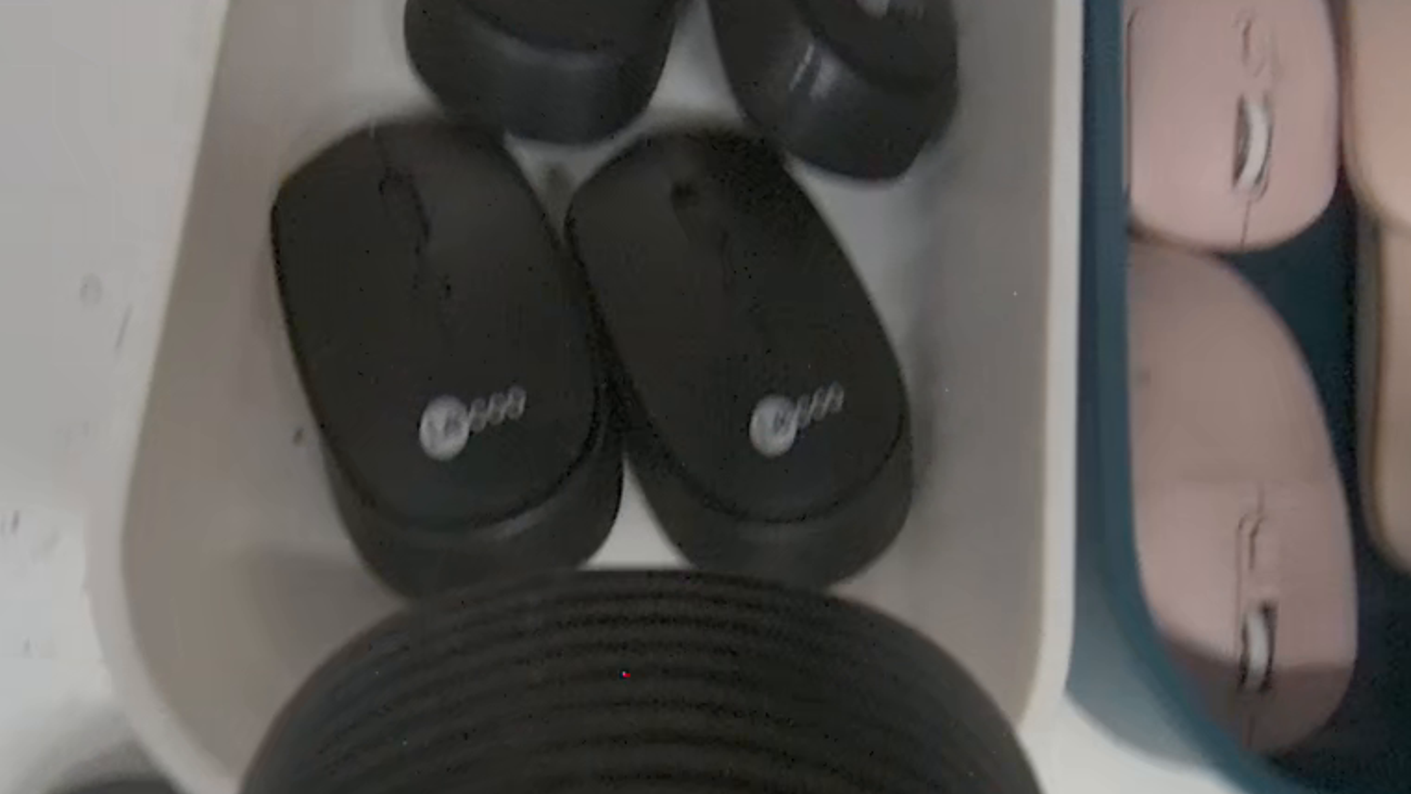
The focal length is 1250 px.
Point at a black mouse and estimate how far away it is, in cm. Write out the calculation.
Location: (749, 355)
Opposite edges: (618, 393), (879, 321)
Span in the image = √((879 - 618)² + (393 - 321)²) = 271 px
Real span ≈ 5.6 cm
Distance = focal length · real span / span in the image = 1250 · 5.6 / 271 = 25.8 cm
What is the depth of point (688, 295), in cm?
25.6
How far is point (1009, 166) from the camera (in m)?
0.248
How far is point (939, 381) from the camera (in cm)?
26.6
